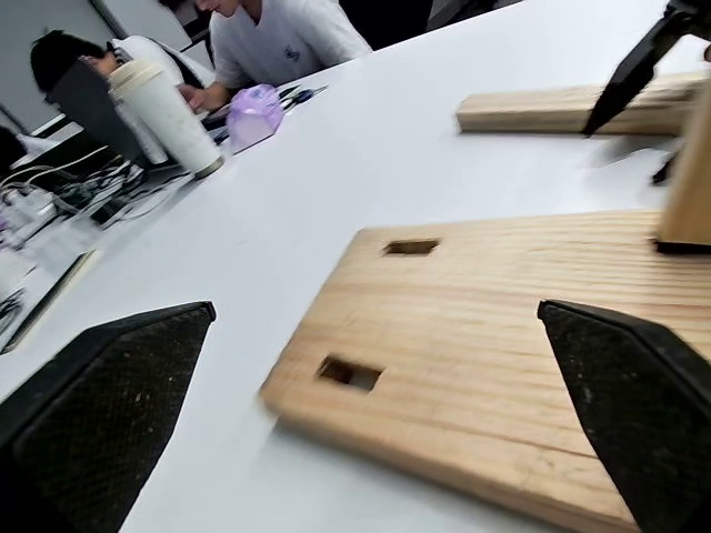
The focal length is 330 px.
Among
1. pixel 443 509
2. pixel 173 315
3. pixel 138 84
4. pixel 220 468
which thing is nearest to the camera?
pixel 173 315

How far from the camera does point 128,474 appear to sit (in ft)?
0.21

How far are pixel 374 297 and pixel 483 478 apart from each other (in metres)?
0.11

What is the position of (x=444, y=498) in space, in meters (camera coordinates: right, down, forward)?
(0.032, 0.085, 0.135)

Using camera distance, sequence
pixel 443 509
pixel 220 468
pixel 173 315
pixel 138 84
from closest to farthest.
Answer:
pixel 173 315 < pixel 443 509 < pixel 220 468 < pixel 138 84

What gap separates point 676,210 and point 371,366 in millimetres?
150

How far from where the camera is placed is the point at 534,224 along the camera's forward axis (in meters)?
0.18

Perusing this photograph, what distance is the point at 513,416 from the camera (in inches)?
4.80

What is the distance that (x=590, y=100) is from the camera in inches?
9.99

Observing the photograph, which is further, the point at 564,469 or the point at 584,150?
the point at 584,150

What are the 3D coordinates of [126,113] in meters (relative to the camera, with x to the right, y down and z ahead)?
(-0.377, -0.274, 0.532)

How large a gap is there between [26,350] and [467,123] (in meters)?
0.60

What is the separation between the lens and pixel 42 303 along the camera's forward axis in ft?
1.73

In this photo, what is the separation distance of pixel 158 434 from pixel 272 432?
0.423 ft

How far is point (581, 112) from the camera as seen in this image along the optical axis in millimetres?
253

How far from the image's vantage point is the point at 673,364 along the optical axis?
5.6 cm

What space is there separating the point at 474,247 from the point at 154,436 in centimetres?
16.9

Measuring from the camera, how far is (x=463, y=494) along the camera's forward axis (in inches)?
5.27

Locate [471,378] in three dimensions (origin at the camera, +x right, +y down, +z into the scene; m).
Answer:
(0.044, 0.038, 0.138)

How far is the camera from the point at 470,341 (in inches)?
5.93

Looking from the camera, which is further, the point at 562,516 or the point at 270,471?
the point at 270,471

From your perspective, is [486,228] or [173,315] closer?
[173,315]

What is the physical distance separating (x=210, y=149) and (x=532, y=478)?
26.83 inches
